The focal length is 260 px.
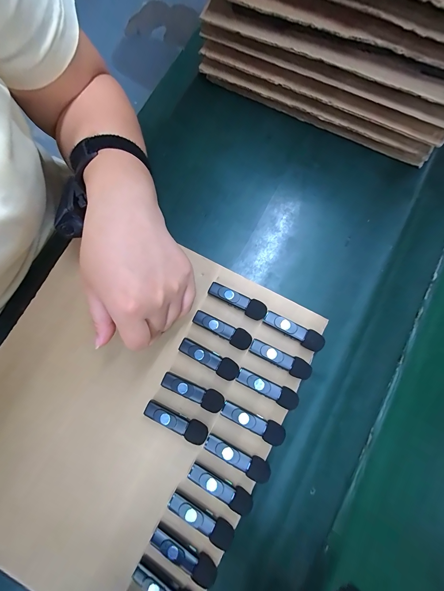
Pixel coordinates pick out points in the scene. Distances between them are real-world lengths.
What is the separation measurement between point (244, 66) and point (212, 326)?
30.4 centimetres

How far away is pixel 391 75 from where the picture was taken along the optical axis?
0.254m

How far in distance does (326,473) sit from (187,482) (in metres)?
0.136

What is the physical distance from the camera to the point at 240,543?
0.238 meters

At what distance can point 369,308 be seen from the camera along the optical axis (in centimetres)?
28.8

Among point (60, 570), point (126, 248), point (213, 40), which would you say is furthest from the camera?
point (213, 40)

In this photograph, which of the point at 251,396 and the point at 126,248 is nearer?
the point at 126,248

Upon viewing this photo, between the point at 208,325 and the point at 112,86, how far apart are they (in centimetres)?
27.3

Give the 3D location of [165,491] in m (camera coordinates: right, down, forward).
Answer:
(-0.055, 0.190, 0.254)

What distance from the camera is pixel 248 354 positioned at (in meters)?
0.278

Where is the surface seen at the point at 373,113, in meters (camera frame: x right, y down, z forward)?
(0.165, -0.199, 0.286)

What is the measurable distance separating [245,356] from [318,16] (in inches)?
13.19

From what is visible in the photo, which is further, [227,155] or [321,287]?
[227,155]

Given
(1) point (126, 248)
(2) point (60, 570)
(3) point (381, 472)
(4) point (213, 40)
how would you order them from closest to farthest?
(1) point (126, 248), (2) point (60, 570), (4) point (213, 40), (3) point (381, 472)

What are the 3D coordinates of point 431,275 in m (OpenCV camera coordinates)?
(0.244, -0.023, 0.305)

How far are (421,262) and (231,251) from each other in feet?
0.730

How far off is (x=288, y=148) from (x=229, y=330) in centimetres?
24.2

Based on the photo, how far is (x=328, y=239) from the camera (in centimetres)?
30.6

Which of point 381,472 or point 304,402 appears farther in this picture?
point 381,472

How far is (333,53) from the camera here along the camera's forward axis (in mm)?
260

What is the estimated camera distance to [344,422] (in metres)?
0.265

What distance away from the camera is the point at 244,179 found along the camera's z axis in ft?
1.058

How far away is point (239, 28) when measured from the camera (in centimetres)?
27.7
